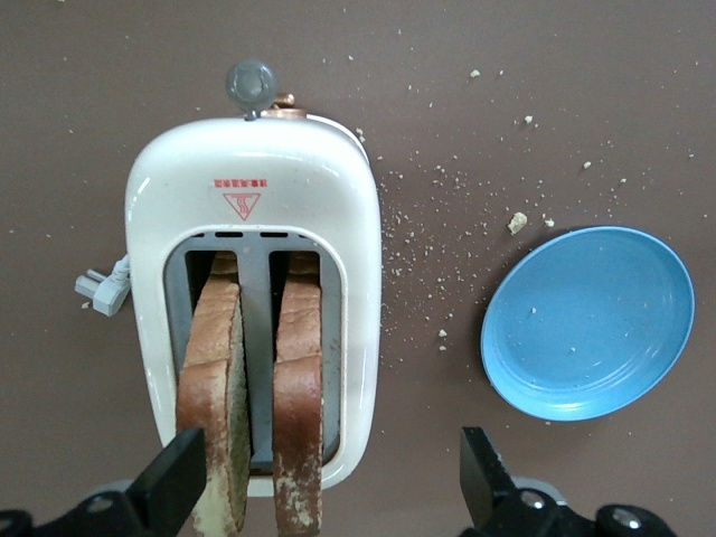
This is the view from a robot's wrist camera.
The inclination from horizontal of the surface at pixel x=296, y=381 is 54°.
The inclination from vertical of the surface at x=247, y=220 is 83°.
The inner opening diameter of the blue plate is 18.9 cm.
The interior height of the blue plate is 2.1 cm.
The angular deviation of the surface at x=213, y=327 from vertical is 14°.
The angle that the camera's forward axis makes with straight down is 19°.
